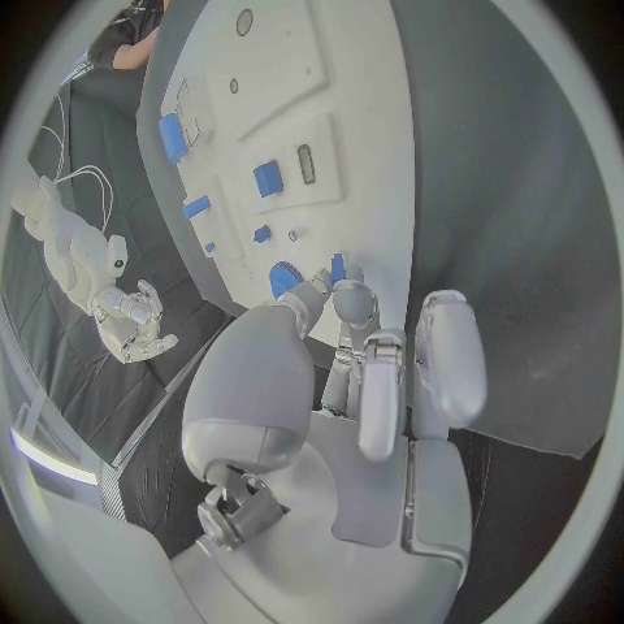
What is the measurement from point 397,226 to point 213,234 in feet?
0.920

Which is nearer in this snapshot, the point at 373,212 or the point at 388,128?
the point at 388,128

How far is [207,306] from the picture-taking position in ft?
3.843

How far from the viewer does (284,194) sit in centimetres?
14.6

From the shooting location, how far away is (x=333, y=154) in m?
0.103

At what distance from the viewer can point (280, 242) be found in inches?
7.69

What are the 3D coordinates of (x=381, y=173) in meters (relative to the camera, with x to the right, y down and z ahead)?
(0.045, -0.075, 0.099)

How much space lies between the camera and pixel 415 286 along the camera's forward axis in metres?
0.133

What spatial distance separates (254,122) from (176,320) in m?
1.245

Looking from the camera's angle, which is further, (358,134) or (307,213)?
(307,213)

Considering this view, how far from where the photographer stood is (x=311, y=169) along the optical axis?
117 mm

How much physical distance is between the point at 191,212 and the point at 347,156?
0.218 m

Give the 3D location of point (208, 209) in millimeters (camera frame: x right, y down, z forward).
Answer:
(-165, -129, 228)

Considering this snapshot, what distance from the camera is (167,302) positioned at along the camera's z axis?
0.897m

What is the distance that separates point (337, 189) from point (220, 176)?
174mm

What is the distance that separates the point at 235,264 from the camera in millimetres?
293

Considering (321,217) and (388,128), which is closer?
(388,128)
